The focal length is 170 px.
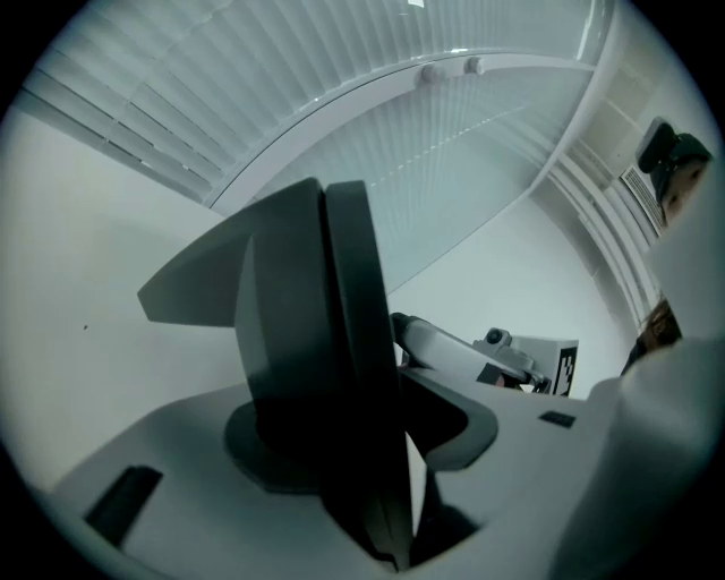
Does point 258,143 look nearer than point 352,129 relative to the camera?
Yes

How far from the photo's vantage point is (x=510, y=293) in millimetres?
1063

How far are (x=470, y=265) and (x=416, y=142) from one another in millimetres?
1082

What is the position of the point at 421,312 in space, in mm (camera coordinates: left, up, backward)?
(-399, -162, -1109)

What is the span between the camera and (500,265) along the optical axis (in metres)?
1.083

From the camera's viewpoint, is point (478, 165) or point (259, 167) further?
point (478, 165)

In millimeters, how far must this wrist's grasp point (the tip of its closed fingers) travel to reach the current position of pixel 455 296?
1173

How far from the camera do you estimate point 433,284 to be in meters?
1.117

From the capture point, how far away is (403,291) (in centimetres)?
113.2

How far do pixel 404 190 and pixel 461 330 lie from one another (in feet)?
3.444

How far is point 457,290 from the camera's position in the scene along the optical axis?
3.599 ft

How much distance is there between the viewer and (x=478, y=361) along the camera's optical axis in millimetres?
88

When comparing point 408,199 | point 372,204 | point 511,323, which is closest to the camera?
point 372,204

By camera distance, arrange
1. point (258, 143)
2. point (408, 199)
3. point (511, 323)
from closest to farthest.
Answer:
1. point (258, 143)
2. point (408, 199)
3. point (511, 323)

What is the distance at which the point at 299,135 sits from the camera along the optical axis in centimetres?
15.5

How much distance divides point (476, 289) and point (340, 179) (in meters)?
1.194

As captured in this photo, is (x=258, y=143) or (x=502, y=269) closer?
(x=258, y=143)

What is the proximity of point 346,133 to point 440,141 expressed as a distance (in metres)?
0.228

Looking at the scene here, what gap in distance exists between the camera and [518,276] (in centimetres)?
106.8

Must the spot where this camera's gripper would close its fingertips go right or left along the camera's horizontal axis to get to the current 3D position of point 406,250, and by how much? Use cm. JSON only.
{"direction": "right", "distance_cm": 18.0}

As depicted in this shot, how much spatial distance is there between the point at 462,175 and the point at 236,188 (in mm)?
586

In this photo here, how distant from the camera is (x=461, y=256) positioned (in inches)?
43.88

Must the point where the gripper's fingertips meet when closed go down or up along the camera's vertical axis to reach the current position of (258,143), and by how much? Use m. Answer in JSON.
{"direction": "up", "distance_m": 0.229}

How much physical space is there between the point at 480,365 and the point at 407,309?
1.063 meters

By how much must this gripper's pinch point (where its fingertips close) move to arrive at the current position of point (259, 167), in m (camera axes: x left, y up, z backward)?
(0.131, 0.198, -0.050)

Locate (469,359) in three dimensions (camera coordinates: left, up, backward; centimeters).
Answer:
(-6.5, -4.4, -9.0)

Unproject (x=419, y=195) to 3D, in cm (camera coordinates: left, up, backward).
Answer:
(-15.7, 25.6, -42.5)
